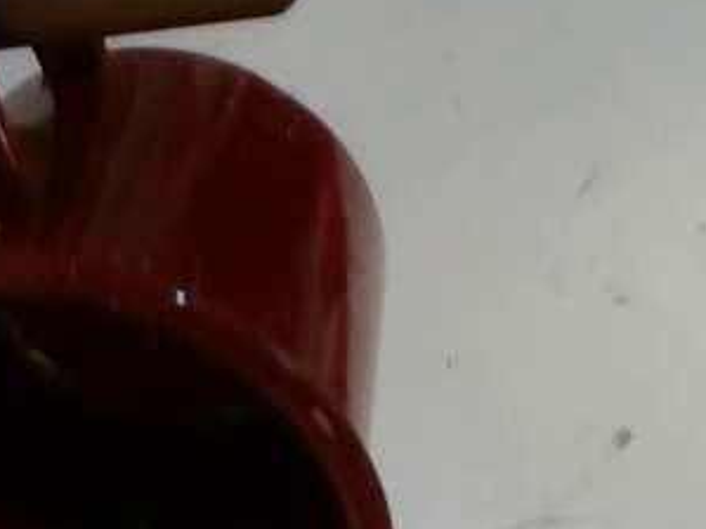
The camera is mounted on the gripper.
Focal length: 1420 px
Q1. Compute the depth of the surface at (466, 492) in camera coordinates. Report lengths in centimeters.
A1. 48.4cm

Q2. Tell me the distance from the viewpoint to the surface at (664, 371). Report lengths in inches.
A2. 20.3in

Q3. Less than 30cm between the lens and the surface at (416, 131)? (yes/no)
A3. no

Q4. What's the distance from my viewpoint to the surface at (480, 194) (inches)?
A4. 20.9in

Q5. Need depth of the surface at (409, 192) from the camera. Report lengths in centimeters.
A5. 52.5cm

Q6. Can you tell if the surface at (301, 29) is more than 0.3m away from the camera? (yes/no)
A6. yes

